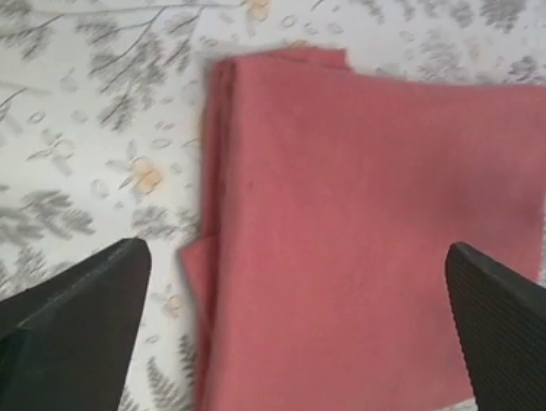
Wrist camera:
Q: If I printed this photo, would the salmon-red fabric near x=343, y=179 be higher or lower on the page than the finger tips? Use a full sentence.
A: In the photo, the salmon-red fabric near x=343, y=179 appears higher than the finger tips.
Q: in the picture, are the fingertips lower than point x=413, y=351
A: No.
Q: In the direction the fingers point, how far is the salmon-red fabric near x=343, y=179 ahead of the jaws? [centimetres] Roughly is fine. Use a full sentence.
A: The fingertips would draw level with the salmon-red fabric near x=343, y=179 after a forward move of 12 centimetres.
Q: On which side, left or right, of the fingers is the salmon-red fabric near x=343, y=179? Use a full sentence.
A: The salmon-red fabric near x=343, y=179 is positioned to the gripper's right.
